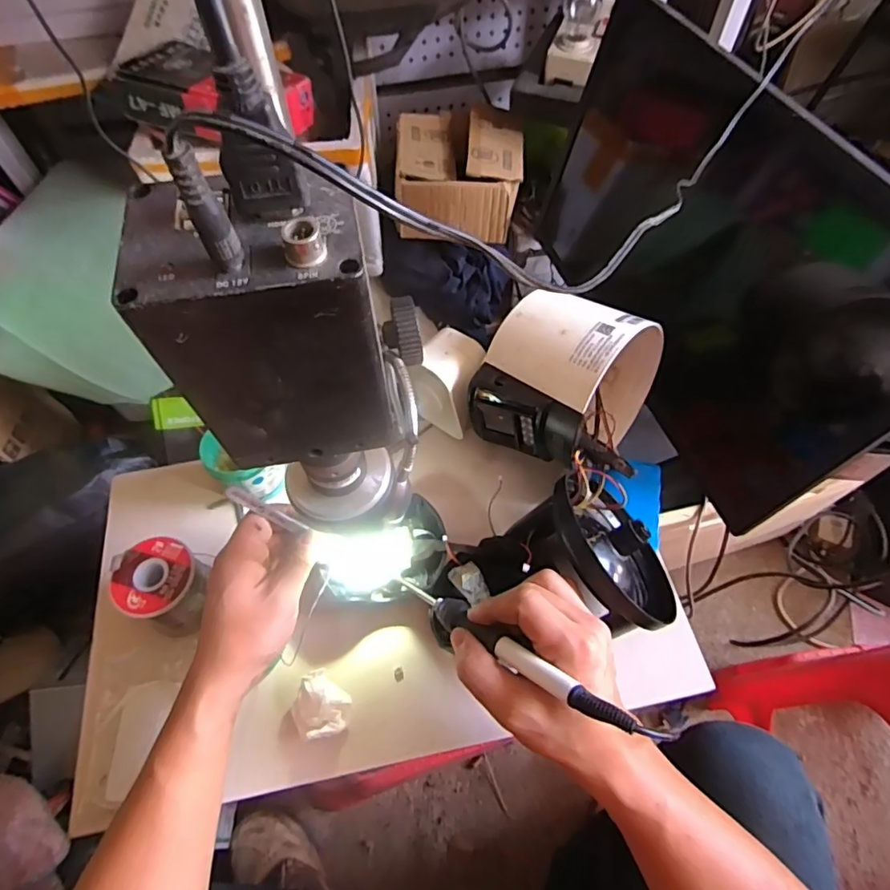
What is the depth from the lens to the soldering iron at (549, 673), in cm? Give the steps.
Opposite edges: (397, 579), (660, 742)
Physical size across the line of sight ≈ 18.9 cm
Apparent size = sqrt((660 - 397)^2 + (742 - 579)^2) = 309 px
Focal length ≈ 540 px
Depth = focal length * physical size / apparent size = 540 * 18.9 / 309 = 33.0 cm
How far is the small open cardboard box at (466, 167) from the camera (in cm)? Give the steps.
Opposite edges: (485, 106), (485, 242)
Physical size across the line of sight ≈ 23.7 cm
Apparent size = 242 - 106 = 136 px
Depth = focal length * physical size / apparent size = 540 * 23.7 / 136 = 94.1 cm
